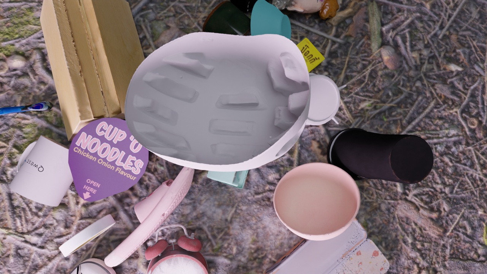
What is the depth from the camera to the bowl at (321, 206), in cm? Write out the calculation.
Edge pixels: (273, 201), (360, 201)
Actual span across the view: about 16.2 cm
Apparent span = 360 - 273 = 87 px
Focal length: about 350 px
Depth = focal length * actual span / apparent span = 350 * 16.2 / 87 = 65.2 cm
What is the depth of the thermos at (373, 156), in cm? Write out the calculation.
Edge pixels: (327, 150), (433, 163)
Actual span across the view: about 18.9 cm
Apparent span = sqrt((433 - 327)^2 + (163 - 150)^2) = 107 px
Depth = focal length * actual span / apparent span = 350 * 18.9 / 107 = 61.8 cm
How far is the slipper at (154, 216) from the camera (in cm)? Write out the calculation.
Edge pixels: (194, 170), (110, 266)
Actual span across the view: about 22.4 cm
Apparent span = sqrt((194 - 110)^2 + (266 - 170)^2) = 128 px
Depth = focal length * actual span / apparent span = 350 * 22.4 / 128 = 61.2 cm
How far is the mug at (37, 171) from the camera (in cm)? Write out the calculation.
Edge pixels: (58, 143), (31, 200)
Actual span across the view: about 11.1 cm
Apparent span = sqrt((58 - 31)^2 + (200 - 143)^2) = 63 px
Depth = focal length * actual span / apparent span = 350 * 11.1 / 63 = 61.7 cm
